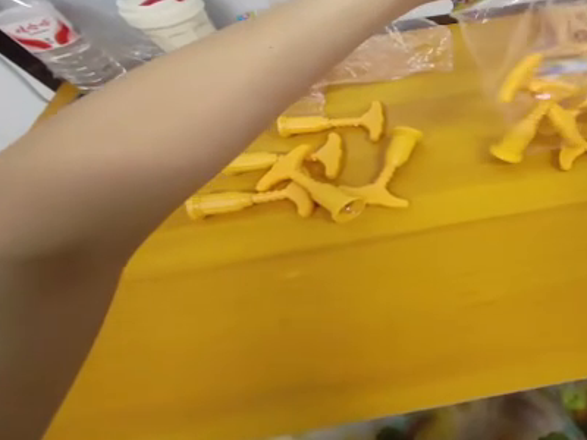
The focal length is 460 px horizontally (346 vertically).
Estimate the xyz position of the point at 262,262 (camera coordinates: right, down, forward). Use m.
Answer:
(-0.021, 0.043, 0.438)

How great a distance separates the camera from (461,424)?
521 mm

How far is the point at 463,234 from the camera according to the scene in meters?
0.397

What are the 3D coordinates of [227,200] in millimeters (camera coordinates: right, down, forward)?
(-61, -28, 517)

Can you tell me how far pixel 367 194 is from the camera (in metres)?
0.462

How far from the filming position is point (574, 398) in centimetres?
55.7

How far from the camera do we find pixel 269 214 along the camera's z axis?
492 millimetres

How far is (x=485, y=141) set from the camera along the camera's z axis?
17.97 inches

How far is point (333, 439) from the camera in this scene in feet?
1.881

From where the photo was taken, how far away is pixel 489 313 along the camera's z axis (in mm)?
356

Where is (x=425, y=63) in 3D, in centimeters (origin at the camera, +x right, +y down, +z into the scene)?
(14.8, -24.9, 52.2)

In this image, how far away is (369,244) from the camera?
0.422 metres
